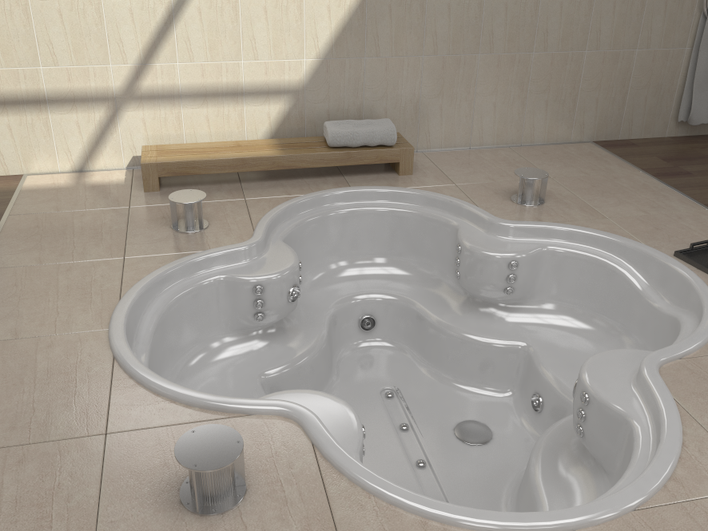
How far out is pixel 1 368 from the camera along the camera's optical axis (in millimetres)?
1995

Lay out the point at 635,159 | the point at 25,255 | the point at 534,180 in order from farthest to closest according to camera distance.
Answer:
the point at 635,159 > the point at 534,180 > the point at 25,255

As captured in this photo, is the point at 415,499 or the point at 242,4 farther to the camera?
the point at 242,4

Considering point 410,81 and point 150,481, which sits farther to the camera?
point 410,81

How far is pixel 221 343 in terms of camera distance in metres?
2.73

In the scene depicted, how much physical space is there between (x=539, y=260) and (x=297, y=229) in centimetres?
103

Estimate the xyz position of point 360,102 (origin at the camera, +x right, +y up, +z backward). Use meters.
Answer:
(0.03, 0.83, -3.62)

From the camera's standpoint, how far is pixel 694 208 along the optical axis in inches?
125

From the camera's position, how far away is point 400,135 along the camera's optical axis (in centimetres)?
360

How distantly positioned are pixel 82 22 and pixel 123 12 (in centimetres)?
19

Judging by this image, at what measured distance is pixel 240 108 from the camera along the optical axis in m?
3.49

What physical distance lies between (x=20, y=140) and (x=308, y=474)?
2.46 metres

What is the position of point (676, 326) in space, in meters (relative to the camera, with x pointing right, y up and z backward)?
(1.12, -0.21, -2.49)

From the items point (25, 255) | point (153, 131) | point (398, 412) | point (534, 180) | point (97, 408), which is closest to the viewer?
point (97, 408)

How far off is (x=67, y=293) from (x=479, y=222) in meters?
1.67

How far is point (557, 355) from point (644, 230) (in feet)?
2.15

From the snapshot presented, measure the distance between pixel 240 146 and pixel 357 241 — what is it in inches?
28.7

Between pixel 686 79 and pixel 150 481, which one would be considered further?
pixel 686 79

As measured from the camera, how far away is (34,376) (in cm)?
197

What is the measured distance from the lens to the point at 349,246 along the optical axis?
3.31 metres

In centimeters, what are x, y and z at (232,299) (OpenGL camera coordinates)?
(-46, -13, -266)

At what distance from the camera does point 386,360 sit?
319cm

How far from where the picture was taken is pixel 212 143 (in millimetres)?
3423
